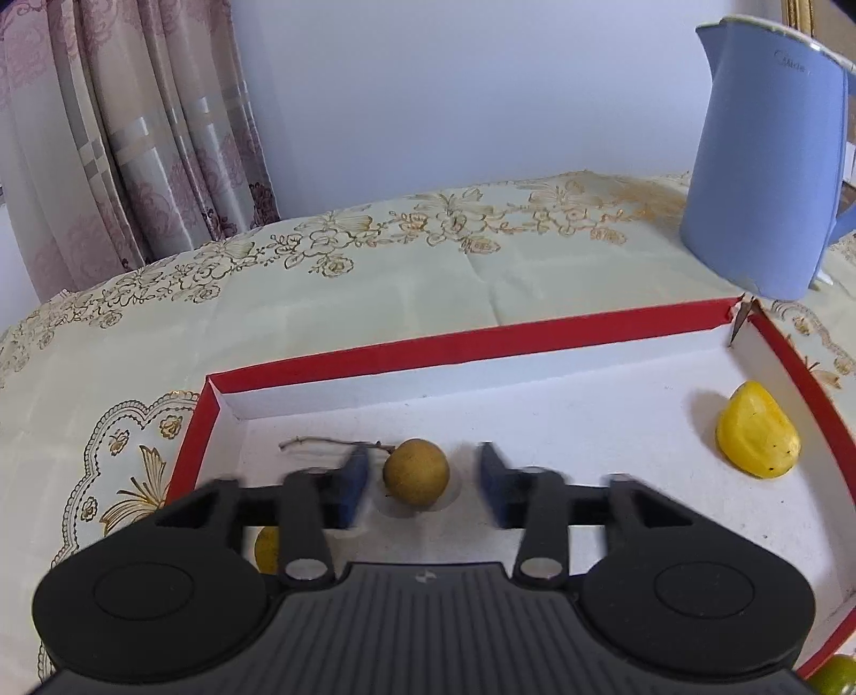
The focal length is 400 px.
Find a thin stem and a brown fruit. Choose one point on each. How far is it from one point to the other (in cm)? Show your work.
Thin stem: at (298, 440), depth: about 19.4 cm
Brown fruit: at (417, 466), depth: about 15.2 cm
Offset across the image: about 6.1 cm
Depth offset = 19.4 - 15.2 = 4.2 cm
Distance = sqrt(offset across the image^2 + depth offset^2) = sqrt(6.1^2 + 4.2^2) = 7.4 cm
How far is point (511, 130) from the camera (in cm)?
81.7
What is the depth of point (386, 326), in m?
0.255
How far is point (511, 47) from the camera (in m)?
0.670
